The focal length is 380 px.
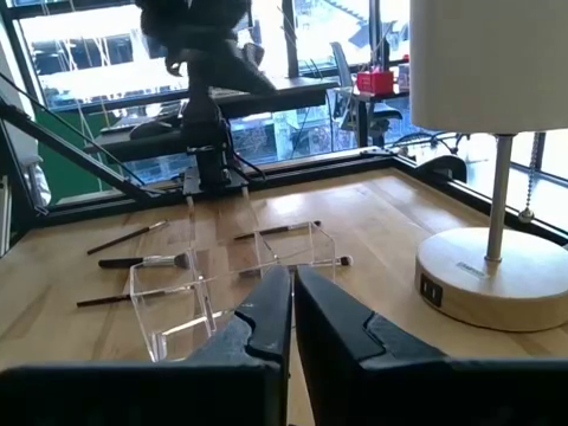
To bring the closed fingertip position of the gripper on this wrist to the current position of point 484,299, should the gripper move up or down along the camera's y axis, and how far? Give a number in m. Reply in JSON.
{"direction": "down", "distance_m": 0.055}

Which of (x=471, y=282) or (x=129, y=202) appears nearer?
(x=471, y=282)

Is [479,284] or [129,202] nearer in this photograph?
[479,284]

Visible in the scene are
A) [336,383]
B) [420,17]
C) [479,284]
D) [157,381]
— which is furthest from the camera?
[479,284]

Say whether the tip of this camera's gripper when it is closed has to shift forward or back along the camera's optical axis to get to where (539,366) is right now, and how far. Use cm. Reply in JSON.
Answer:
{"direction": "back", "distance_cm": 7.3}

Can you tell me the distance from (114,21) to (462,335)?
3.137 meters

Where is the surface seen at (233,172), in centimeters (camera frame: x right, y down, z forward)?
(-10.3, -8.3, 77.3)

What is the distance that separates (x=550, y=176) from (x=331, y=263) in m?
3.207

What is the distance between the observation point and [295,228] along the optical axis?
1.872 ft

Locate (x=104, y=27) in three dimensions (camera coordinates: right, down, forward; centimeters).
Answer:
(-131.5, -135.7, 271.0)

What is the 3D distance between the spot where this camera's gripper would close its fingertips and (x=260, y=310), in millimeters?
36

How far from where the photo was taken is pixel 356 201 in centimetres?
64.5

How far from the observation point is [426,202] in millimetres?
607

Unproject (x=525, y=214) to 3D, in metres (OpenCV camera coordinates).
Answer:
(0.305, 0.002, 0.500)

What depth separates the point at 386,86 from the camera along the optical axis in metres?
2.650

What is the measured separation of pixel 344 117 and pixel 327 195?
2.927 m

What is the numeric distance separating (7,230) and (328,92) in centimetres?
100.8

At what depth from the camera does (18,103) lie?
2.094ft

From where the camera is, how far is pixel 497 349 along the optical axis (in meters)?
0.317

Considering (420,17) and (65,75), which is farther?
(65,75)

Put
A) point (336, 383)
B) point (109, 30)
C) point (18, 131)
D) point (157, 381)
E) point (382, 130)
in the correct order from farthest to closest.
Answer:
1. point (382, 130)
2. point (109, 30)
3. point (18, 131)
4. point (336, 383)
5. point (157, 381)

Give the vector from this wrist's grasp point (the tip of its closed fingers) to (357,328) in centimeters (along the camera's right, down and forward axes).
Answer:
(0.9, 0.1, -4.1)

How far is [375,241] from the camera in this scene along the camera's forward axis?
510 mm

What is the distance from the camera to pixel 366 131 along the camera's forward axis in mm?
3027

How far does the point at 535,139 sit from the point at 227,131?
3.459 metres

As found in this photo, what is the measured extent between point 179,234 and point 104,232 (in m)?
0.146

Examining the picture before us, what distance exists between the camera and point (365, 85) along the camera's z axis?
2763 millimetres
